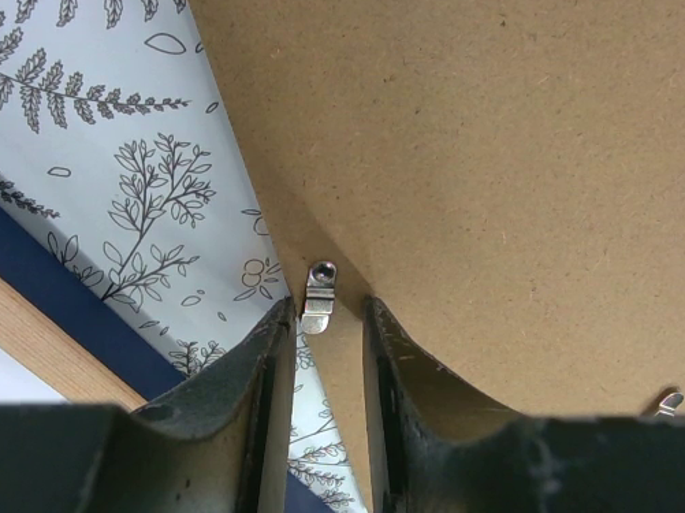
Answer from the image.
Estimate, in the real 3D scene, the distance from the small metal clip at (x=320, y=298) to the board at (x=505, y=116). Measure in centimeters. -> 6.7
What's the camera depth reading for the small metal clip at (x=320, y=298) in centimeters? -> 14.7
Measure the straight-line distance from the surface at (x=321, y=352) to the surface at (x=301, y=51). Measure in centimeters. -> 8.5
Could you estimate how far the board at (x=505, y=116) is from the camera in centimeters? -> 12.7
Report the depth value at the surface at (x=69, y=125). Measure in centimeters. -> 11.8
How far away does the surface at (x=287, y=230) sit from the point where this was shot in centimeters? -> 13.8
